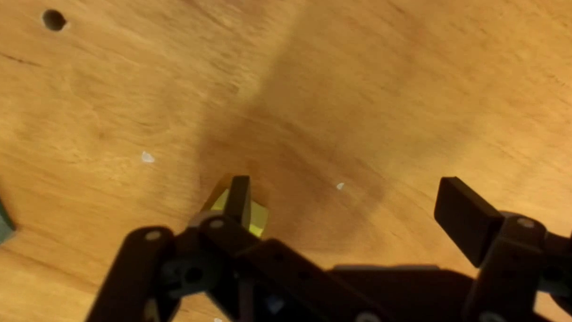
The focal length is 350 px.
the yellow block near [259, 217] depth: 200 millimetres
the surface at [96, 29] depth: 166 millimetres
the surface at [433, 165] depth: 210 millimetres
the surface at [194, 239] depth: 112 millimetres
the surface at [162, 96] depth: 179 millimetres
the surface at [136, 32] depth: 168 millimetres
